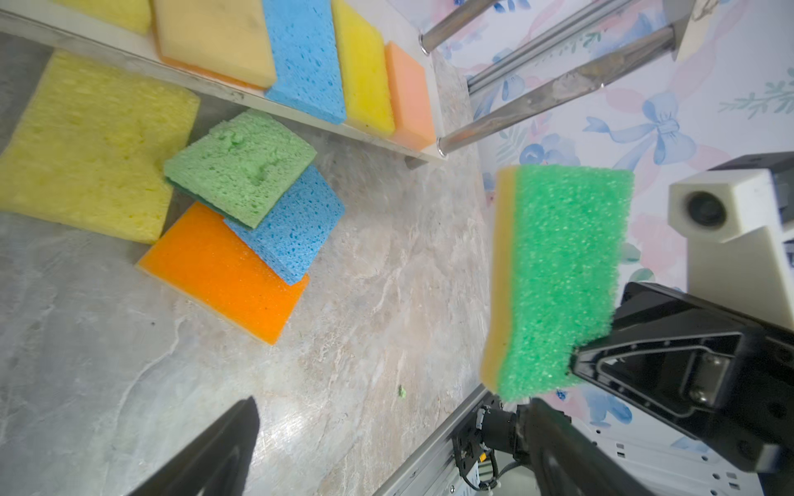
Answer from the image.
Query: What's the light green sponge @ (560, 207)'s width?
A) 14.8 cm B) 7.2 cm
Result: B) 7.2 cm
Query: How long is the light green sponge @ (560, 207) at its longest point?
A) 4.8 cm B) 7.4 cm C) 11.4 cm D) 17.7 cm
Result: C) 11.4 cm
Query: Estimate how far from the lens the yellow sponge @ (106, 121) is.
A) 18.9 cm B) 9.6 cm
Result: A) 18.9 cm
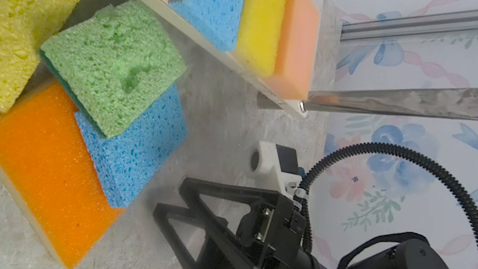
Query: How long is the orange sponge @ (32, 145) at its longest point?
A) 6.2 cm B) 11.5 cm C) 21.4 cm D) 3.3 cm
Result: B) 11.5 cm
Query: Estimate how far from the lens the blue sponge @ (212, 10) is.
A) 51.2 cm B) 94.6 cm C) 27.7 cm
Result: C) 27.7 cm
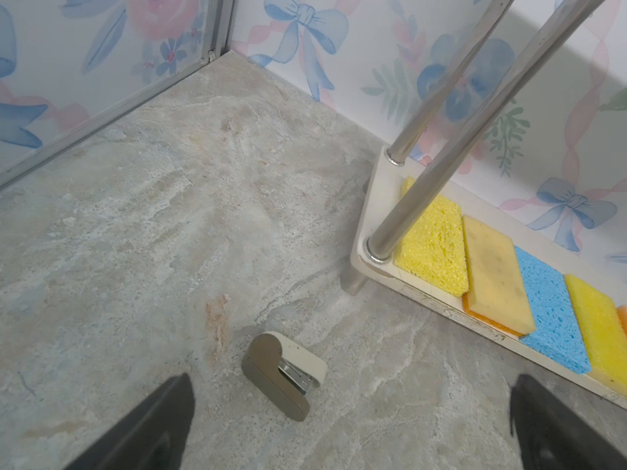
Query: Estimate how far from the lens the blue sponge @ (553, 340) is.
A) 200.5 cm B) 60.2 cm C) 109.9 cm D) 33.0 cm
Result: D) 33.0 cm
